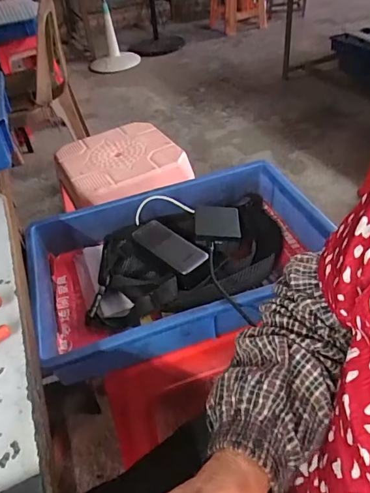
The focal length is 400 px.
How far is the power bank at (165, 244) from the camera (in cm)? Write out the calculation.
Edges: (137, 227), (198, 266)
Real span ≈ 11.3 cm
Span in pixels = √((198 − 137)² + (266 − 227)²) = 72 px
Distance from the camera = focal length × real span ÷ span in pixels = 400 × 11.3 ÷ 72 = 62.8 cm
